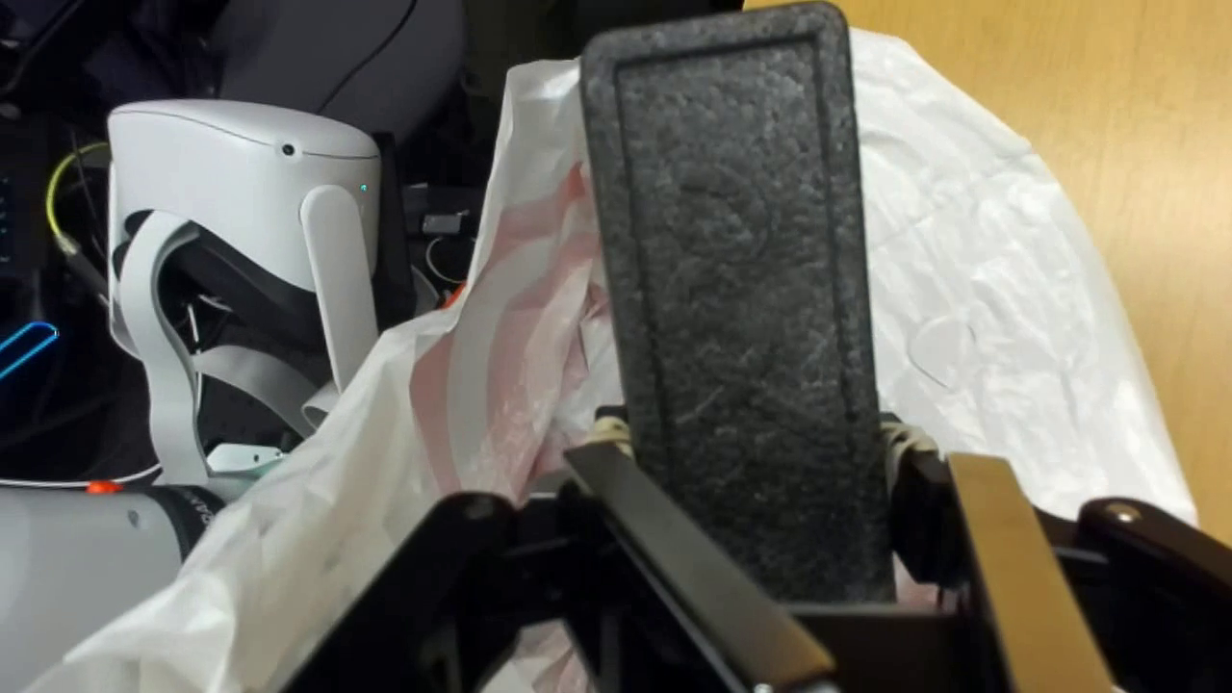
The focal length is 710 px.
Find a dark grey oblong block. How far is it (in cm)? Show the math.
Pixel: (726, 232)
Opposite edges: (614, 323), (869, 300)
Size in the image = sqrt((869 - 614)**2 + (323 - 300)**2) = 256 px
Actual size ~ 5.1 cm
Depth = focal length * actual size / size in the image = 710 * 5.1 / 256 = 14.1 cm
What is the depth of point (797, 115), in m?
0.13
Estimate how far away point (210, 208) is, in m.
0.35
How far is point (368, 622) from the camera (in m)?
0.09
